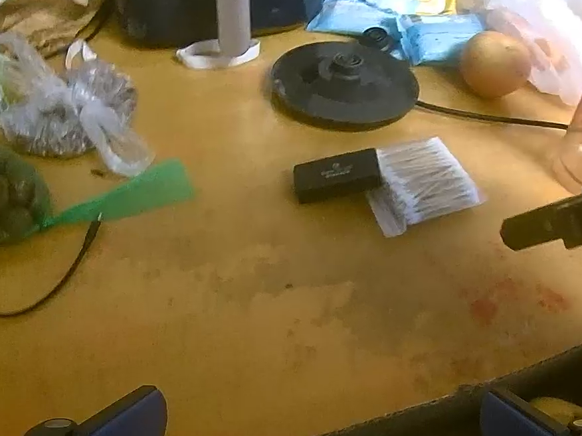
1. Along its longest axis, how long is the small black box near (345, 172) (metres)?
0.059m.
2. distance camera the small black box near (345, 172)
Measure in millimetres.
328mm.
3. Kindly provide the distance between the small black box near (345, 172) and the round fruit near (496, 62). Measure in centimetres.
17.5cm.
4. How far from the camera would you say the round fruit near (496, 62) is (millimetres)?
367mm.
